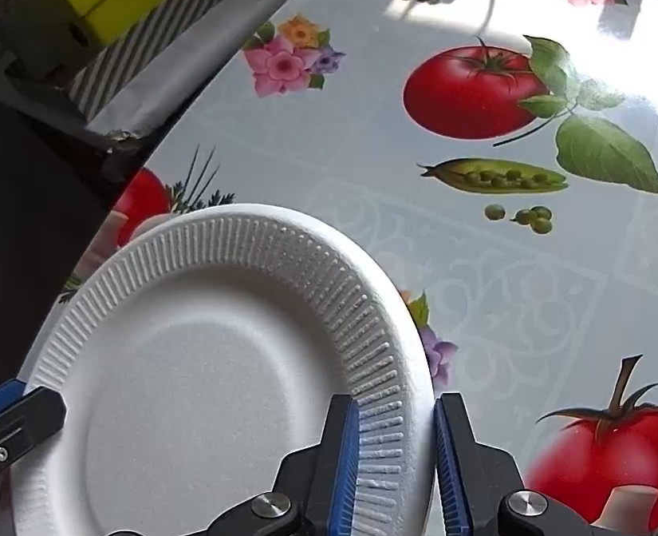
(1) Quick one: depth of the flowered tablecloth at (553, 281)? Measure in meters.
Solution: 0.15 m
(2) the point at (147, 67) or the point at (586, 157) nearer to camera
Solution: the point at (586, 157)
(3) I'd like the distance from the camera to the white foam plate at (201, 379). Measure in meters.
Solution: 0.17 m
